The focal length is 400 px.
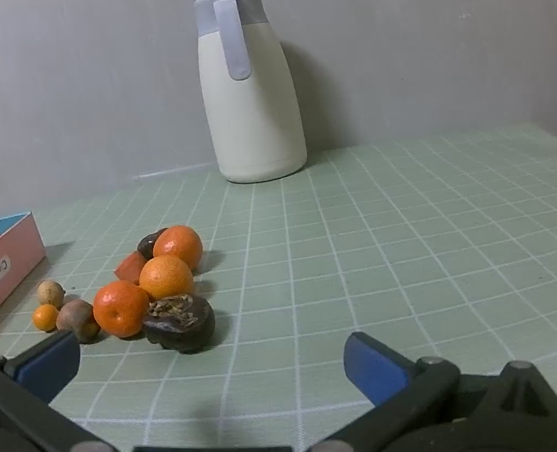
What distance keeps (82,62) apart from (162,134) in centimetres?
20.2

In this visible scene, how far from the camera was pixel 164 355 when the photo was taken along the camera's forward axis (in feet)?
0.80

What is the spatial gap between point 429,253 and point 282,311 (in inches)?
5.03

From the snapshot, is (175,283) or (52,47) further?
(52,47)

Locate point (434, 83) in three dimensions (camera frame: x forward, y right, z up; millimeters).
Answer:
(634, 272, 240)

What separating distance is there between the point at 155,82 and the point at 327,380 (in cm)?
59.0

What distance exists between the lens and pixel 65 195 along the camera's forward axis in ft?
2.33

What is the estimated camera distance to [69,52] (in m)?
0.61

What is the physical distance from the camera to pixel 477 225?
0.34 meters

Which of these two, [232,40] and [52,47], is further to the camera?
[52,47]

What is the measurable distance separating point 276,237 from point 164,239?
107mm

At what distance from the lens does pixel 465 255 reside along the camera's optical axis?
0.969 feet

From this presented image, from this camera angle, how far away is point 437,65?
62.2cm

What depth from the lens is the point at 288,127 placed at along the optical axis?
546 millimetres

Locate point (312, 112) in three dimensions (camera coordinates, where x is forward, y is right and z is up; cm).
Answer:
(65.6, 5.9, 18.6)

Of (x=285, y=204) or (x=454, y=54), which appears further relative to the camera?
(x=454, y=54)

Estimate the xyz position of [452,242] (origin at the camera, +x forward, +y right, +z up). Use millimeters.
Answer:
(319, 145, -13)

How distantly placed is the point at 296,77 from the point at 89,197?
41.0cm

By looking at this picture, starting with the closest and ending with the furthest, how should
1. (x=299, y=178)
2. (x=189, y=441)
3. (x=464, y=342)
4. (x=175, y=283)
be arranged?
(x=189, y=441)
(x=464, y=342)
(x=175, y=283)
(x=299, y=178)

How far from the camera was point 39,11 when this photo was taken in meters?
0.58

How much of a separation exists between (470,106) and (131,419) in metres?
0.69

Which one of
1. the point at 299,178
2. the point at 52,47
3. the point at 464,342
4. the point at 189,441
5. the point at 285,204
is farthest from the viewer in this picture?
the point at 52,47

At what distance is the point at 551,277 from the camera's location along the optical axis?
0.789 ft
